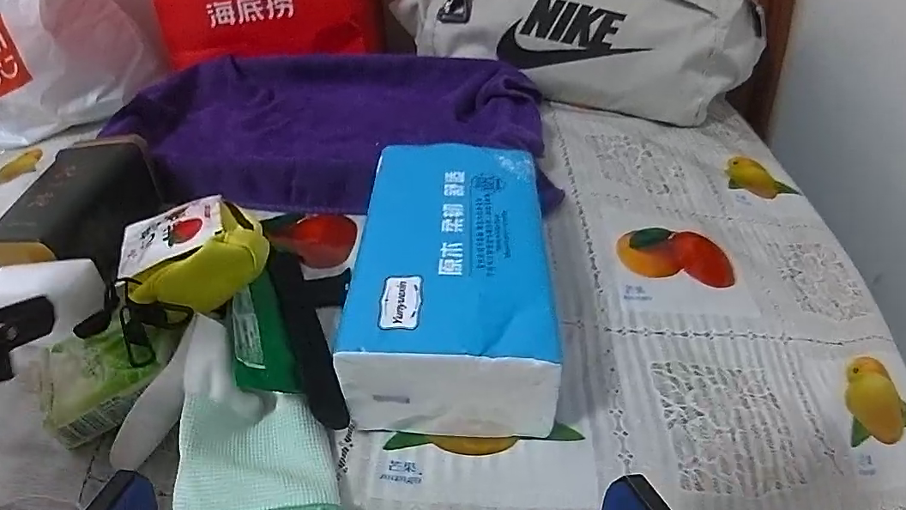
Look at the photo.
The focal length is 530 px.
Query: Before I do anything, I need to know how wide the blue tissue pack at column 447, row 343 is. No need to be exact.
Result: About 3 inches.
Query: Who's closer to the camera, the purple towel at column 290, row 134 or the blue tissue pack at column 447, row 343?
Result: The blue tissue pack is in front.
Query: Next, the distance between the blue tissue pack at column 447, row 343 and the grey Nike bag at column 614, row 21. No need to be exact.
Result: I get 15 inches.
